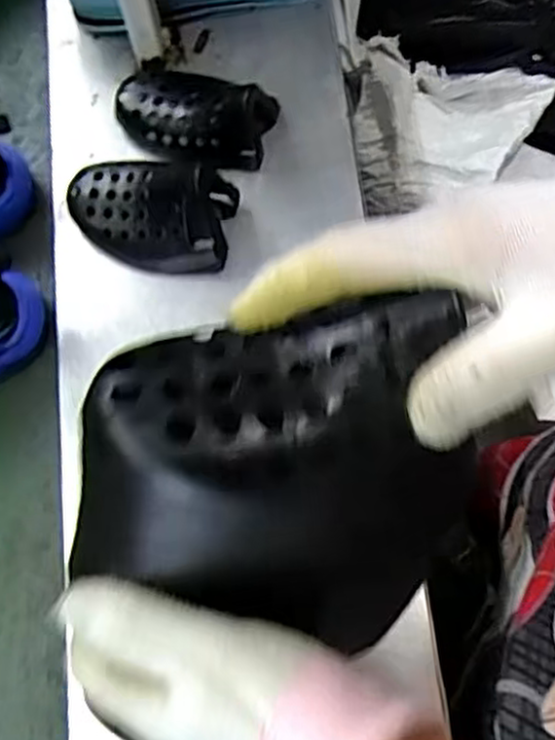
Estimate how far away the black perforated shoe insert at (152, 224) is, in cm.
53.7
